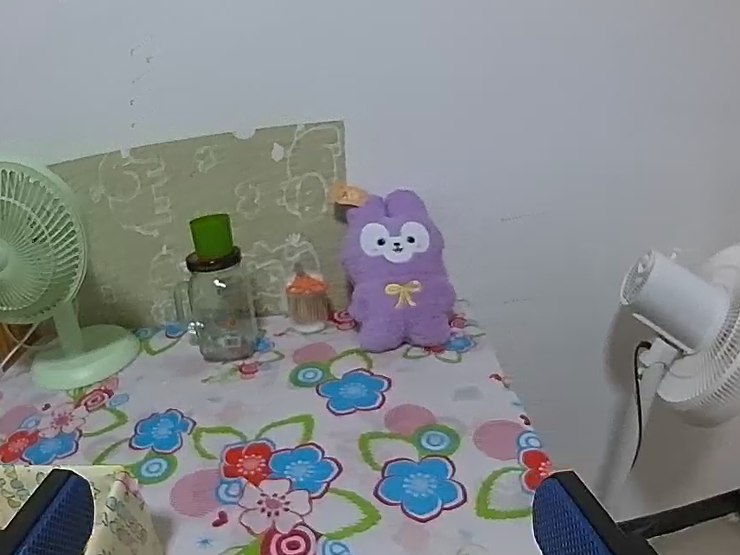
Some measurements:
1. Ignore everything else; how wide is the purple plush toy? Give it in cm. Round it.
About 12cm across.
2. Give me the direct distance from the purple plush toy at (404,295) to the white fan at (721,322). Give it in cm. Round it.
My estimate is 47cm.
